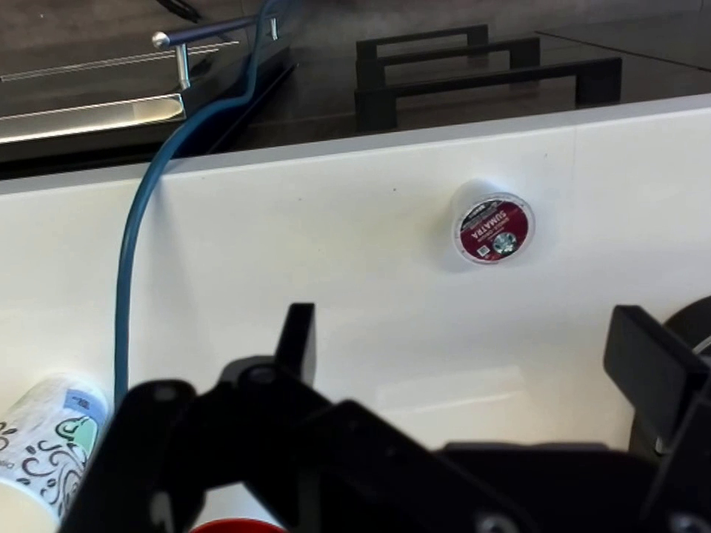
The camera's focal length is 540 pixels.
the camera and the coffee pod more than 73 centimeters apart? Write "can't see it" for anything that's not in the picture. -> no
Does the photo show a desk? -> yes
